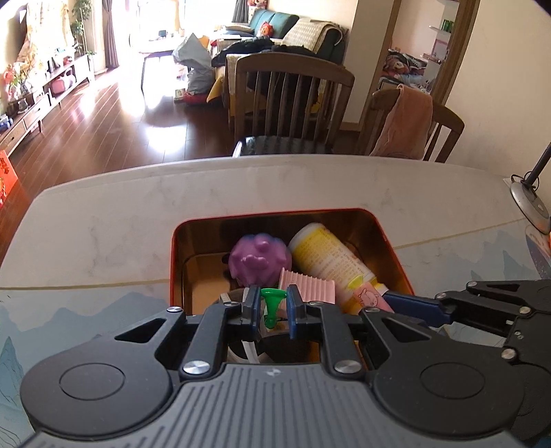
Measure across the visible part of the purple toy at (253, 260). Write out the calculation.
True span: about 5.0 cm
Edge pixels: (228, 260), (291, 260)
Span in pixels = 291 - 228 = 63 px
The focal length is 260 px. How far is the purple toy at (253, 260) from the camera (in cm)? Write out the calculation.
Distance from the camera = focal length * true span / span in pixels = 260 * 5.0 / 63 = 20.6 cm
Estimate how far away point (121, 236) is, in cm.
25.2
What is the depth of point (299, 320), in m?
0.101
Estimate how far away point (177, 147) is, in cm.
168.3
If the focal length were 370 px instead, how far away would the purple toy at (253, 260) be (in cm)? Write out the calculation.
Distance from the camera = focal length * true span / span in pixels = 370 * 5.0 / 63 = 29.4 cm
